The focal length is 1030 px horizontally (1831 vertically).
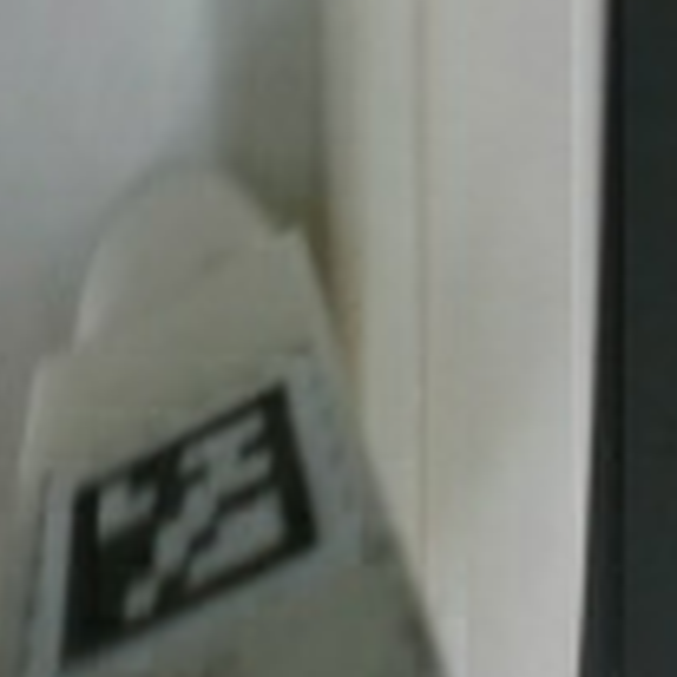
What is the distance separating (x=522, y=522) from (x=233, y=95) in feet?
0.16

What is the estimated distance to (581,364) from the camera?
126 millimetres

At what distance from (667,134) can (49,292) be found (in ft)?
0.29

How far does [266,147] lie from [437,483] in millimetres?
35

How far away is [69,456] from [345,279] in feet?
0.14

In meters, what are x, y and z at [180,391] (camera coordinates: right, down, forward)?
(-0.015, 0.003, 0.101)

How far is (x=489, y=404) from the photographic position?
12.6cm

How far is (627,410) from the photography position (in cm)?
16.2

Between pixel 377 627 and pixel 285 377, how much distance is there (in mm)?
29

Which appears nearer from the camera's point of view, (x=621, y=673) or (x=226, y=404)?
(x=226, y=404)

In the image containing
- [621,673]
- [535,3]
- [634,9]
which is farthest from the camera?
[621,673]

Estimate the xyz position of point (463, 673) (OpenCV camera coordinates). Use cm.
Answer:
(1.6, 2.4, 13.2)

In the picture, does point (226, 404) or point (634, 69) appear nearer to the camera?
point (226, 404)

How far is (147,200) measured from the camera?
0.14 m

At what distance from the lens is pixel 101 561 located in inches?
3.36

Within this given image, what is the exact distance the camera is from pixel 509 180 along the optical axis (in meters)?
0.12

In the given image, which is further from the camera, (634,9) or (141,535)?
(634,9)

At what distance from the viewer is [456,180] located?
4.70 inches

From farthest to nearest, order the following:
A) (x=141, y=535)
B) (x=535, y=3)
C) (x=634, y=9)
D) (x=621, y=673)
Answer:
(x=621, y=673), (x=634, y=9), (x=535, y=3), (x=141, y=535)

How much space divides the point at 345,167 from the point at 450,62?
0.059 ft

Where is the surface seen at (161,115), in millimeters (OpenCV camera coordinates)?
(-24, -17, 136)

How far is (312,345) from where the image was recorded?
10.1 cm

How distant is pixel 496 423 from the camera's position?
126 millimetres
